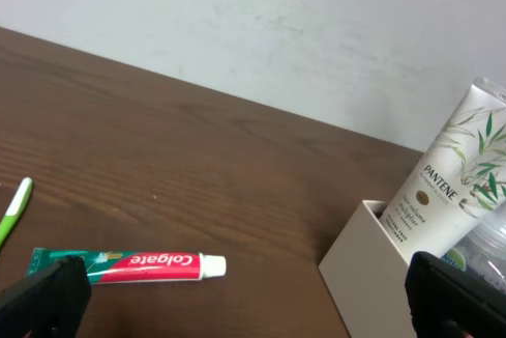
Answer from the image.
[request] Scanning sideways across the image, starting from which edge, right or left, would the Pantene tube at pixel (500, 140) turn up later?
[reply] left
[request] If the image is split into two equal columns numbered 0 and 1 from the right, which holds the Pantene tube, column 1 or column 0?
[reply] column 0
